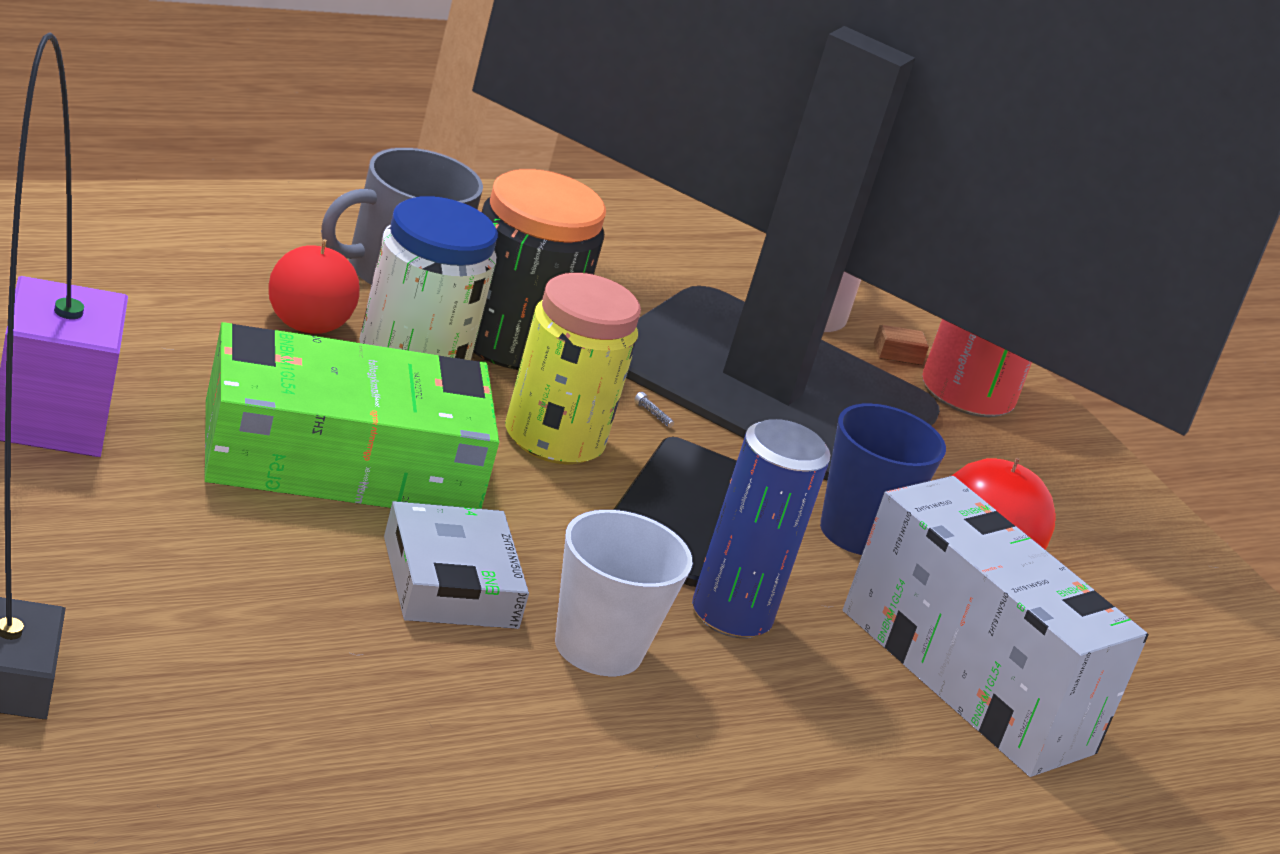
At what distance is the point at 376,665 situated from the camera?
1543mm

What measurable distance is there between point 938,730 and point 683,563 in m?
0.193

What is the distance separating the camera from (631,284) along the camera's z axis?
2030 millimetres

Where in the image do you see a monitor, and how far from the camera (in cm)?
(929, 179), 182.4 cm

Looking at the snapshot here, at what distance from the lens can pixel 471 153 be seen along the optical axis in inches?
137.37

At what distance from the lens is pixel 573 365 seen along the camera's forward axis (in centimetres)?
173.7

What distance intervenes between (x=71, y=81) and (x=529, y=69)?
238.5 centimetres

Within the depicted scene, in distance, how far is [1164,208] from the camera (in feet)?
5.738

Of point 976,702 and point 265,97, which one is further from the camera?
point 265,97

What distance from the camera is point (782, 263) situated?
1872mm

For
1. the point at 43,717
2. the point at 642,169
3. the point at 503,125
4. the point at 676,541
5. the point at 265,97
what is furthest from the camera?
the point at 265,97

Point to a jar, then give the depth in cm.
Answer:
(534,252), 182.1 cm

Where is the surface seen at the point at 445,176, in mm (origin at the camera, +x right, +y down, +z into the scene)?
(-143, -184, 1960)

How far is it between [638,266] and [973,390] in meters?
0.279

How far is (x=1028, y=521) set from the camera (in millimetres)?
1760

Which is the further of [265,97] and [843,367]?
[265,97]

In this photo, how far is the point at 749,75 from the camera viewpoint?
6.113 ft

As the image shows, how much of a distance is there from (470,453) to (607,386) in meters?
0.126

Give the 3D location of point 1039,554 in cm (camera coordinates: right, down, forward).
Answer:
(24.7, 7.9, 165.2)
